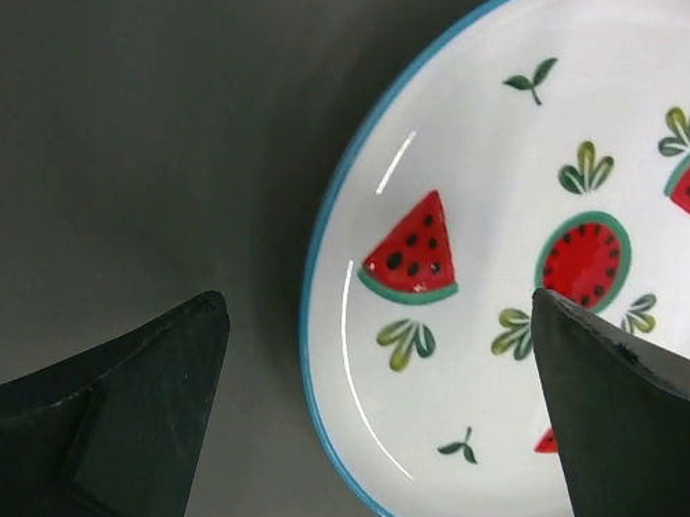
The point at 161,113 has a depth from the camera of 139 millimeters.
The point at 259,78 has a depth from the camera of 143 millimeters.
The point at 443,465 has a depth from the camera of 194 millimeters.
The point at 648,65 has a depth from the camera of 166 millimeters.
The point at 552,133 has a depth from the camera of 166 millimeters.
